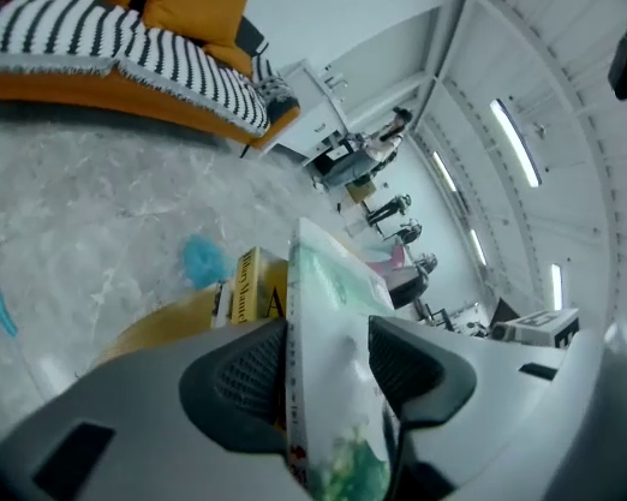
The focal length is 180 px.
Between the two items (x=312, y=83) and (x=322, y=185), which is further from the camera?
(x=322, y=185)

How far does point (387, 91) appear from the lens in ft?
7.89

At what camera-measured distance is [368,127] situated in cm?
365.0

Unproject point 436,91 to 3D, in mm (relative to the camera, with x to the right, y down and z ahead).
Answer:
(2420, -3086, 2331)

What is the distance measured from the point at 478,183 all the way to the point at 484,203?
0.63 metres

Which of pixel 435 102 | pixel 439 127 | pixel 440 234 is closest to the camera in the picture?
pixel 435 102

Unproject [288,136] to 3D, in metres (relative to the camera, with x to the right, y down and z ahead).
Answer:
(-0.245, -1.067, 1.511)

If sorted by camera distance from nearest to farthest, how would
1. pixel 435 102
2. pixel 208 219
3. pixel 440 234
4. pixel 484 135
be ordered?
pixel 208 219 → pixel 484 135 → pixel 435 102 → pixel 440 234

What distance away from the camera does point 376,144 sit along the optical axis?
6.396 feet

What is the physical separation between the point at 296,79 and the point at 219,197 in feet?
4.32

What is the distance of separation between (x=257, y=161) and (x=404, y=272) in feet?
4.65

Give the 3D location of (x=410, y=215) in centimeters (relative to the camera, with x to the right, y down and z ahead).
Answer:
(313.0, -108.7, 535.3)

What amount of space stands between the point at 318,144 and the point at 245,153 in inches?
42.71

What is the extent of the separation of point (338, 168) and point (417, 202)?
4.05 m

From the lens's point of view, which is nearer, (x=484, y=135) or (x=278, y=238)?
(x=278, y=238)

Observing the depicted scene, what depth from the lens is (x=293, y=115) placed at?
951 mm

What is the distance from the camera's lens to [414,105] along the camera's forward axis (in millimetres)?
3074

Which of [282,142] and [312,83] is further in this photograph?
[282,142]

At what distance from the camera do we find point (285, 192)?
1.62m

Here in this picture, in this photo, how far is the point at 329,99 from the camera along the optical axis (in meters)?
1.21

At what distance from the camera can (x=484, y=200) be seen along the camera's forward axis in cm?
337.6

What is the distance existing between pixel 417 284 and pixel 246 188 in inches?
44.71

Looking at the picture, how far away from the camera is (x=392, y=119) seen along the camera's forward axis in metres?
3.46
